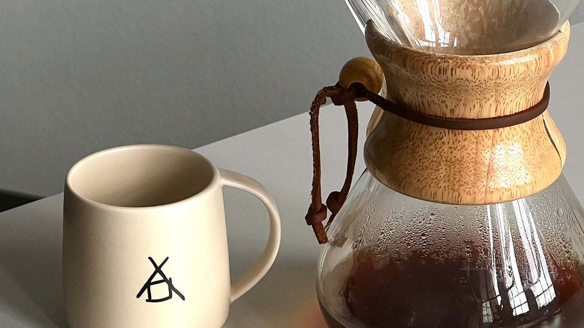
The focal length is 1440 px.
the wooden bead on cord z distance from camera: 643 mm
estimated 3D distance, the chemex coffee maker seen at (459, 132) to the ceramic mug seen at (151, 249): 148 mm
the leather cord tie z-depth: 619 mm
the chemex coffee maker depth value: 606 mm
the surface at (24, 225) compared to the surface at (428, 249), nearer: the surface at (428, 249)
